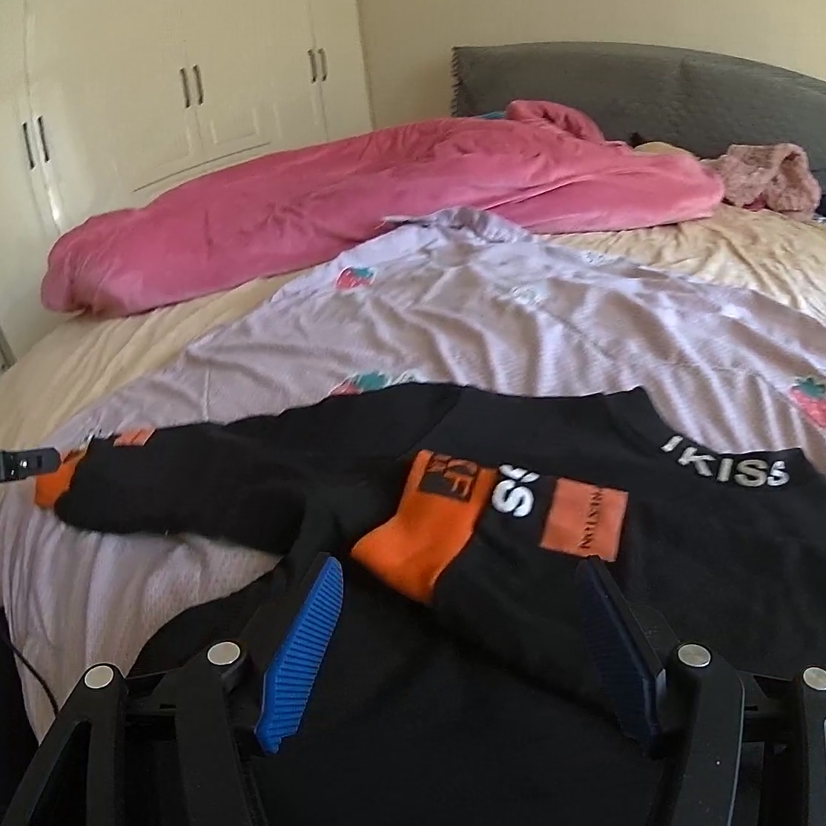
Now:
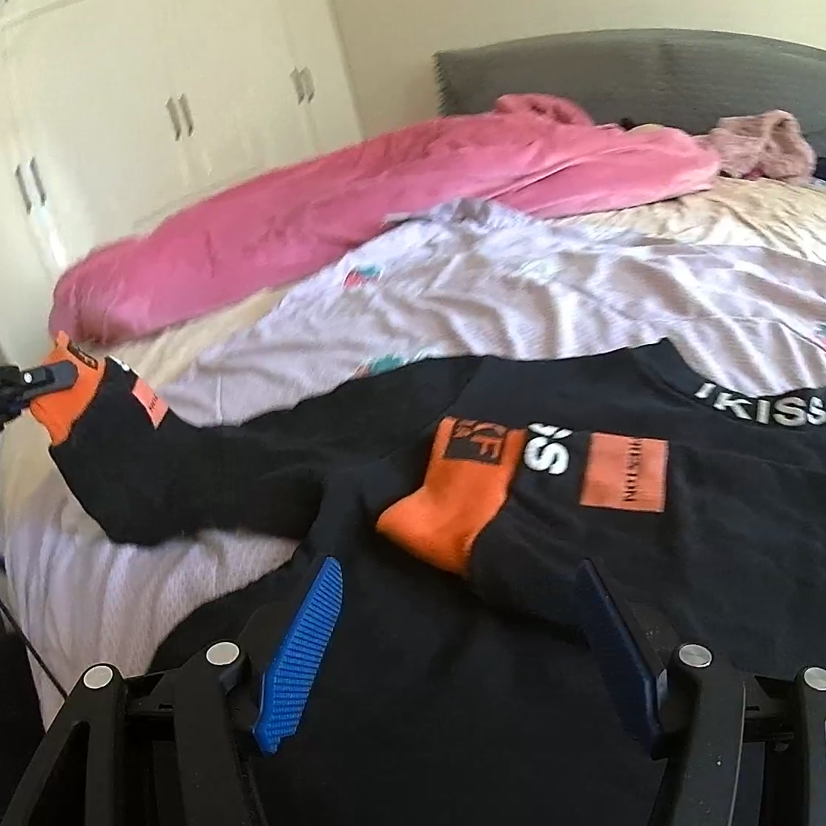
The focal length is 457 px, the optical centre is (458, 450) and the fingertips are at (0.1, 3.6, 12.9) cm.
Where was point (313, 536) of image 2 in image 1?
[293, 554]
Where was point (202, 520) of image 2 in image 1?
[185, 523]
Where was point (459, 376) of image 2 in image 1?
[438, 405]
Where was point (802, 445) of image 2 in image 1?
[758, 506]
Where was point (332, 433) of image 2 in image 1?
[315, 450]
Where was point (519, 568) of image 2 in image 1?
[477, 603]
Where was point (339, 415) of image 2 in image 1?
[322, 432]
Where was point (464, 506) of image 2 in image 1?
[432, 540]
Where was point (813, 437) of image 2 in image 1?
[769, 500]
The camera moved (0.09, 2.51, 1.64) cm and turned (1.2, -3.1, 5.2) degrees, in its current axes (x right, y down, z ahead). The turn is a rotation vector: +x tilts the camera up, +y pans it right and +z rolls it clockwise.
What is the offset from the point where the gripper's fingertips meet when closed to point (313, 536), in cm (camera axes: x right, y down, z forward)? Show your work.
Same point in image 1: (293, 554)
Lens distortion: too large to triangulate
Estimated depth ~ 20.4 cm
Right of the camera ~ -6.8 cm
Down from the camera ~ 4.1 cm
Offset = (right, down, depth) - fingertips = (-6.8, 4.1, 20.4) - (0.1, 3.6, 12.9) = (-6.9, 0.5, 7.5) cm
If I closed now, would that point be between the fingertips? no
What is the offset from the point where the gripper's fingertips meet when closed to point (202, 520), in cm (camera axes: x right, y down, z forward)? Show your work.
Same point in image 1: (185, 523)
Lens distortion: too large to triangulate
Estimated depth ~ 23.9 cm
Right of the camera ~ -15.3 cm
Down from the camera ~ 4.2 cm
Offset = (right, down, depth) - fingertips = (-15.3, 4.2, 23.9) - (0.1, 3.6, 12.9) = (-15.4, 0.6, 11.0) cm
If I closed now, would that point be between the fingertips? no
